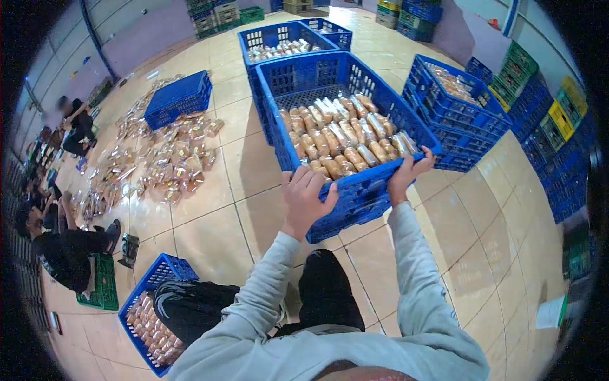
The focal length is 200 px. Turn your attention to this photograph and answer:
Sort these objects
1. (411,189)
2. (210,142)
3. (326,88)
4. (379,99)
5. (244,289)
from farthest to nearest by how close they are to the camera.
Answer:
1. (210,142)
2. (411,189)
3. (326,88)
4. (379,99)
5. (244,289)

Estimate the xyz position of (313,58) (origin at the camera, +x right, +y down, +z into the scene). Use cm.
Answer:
(3.6, -52.9, 64.4)

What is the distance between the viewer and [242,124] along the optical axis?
46.69 inches

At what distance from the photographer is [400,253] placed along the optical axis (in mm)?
375

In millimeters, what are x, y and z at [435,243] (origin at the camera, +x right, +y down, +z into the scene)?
(668, 264, 804)

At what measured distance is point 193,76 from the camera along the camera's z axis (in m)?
1.211

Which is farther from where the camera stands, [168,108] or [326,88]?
[168,108]

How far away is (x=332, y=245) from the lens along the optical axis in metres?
0.854

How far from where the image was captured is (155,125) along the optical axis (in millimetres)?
1187

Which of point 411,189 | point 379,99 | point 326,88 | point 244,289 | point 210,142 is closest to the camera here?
point 244,289

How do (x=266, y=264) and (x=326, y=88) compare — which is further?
(x=326, y=88)

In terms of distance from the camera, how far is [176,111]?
118.7 cm

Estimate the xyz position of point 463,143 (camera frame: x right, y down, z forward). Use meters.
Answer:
(0.939, -0.286, 0.838)

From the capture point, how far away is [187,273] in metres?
0.726

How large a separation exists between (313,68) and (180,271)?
1.049 m

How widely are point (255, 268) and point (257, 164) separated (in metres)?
0.737

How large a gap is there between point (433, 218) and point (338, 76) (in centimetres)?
86.7

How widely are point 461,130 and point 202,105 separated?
1.690m

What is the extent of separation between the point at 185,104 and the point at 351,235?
1462mm

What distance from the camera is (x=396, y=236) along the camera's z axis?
40.0 centimetres

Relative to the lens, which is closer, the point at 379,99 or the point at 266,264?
the point at 266,264

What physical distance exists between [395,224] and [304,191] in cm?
23.1

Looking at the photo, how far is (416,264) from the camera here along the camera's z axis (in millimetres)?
329
